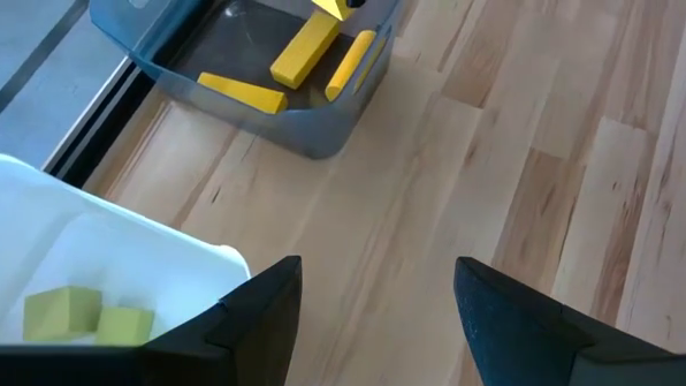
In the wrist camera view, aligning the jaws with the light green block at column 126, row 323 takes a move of 159 mm to the left and 98 mm down.
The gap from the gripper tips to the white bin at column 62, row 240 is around 286 mm.
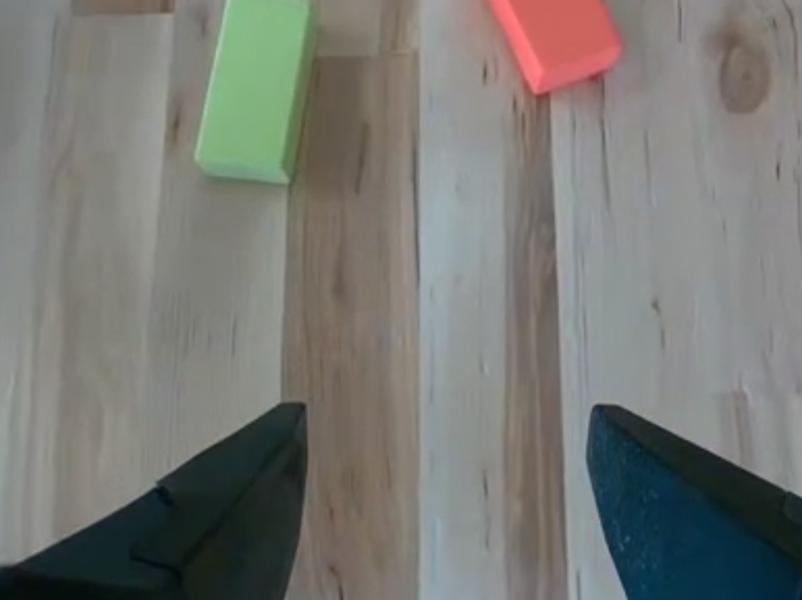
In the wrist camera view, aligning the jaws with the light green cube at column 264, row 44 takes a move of 54 mm to the left and 66 mm up.
